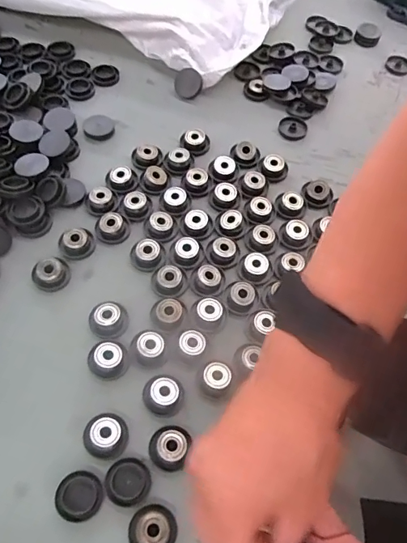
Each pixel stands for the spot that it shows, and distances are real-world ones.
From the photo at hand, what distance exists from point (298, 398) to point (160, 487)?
155mm

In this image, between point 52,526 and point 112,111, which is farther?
point 112,111

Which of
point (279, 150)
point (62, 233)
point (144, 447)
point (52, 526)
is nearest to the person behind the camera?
point (52, 526)

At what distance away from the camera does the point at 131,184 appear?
46.9 cm

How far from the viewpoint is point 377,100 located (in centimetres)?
57.4

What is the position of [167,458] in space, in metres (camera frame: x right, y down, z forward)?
(-0.025, 0.133, 0.331)

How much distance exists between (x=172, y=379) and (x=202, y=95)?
0.35 metres

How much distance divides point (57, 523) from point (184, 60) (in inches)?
19.09

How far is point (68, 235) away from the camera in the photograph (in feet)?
1.38

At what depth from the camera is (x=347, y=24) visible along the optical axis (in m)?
0.65

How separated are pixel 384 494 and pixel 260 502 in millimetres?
159

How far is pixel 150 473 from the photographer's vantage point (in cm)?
33.3

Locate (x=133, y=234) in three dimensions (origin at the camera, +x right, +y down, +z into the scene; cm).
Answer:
(-6.6, -3.5, 44.3)

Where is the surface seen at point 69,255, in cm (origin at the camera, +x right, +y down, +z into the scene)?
(-12.1, -1.5, 42.6)

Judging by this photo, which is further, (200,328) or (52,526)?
(200,328)

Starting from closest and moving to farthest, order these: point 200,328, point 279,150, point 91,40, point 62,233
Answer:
point 200,328 → point 62,233 → point 279,150 → point 91,40

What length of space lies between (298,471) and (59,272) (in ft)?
0.88

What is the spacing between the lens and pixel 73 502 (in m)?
0.32

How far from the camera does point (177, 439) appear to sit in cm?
33.8

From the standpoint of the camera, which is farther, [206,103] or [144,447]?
[206,103]

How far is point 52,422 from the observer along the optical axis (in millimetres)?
349

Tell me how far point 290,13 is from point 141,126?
29.3 centimetres

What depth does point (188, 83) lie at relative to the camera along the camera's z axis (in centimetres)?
54.6
